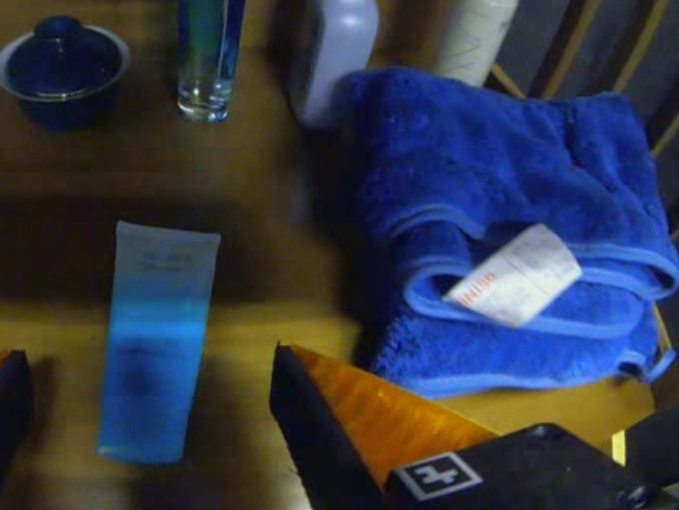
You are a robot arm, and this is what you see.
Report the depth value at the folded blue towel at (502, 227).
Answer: It's 18.9 cm away.
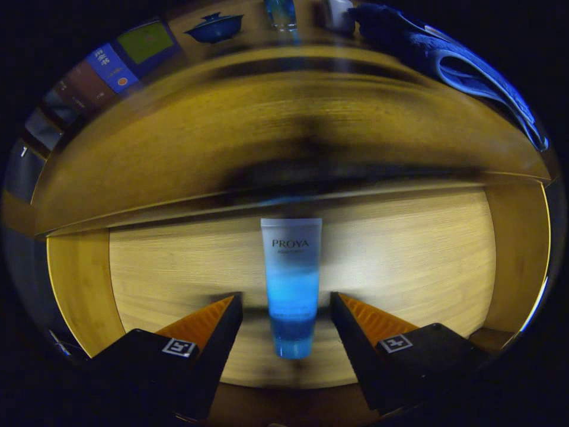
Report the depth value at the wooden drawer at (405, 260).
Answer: It's 14.4 cm away.
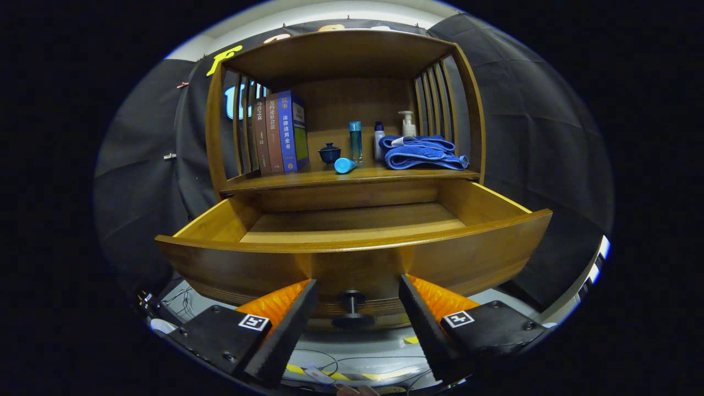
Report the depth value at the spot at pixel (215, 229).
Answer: It's 23.6 cm away.
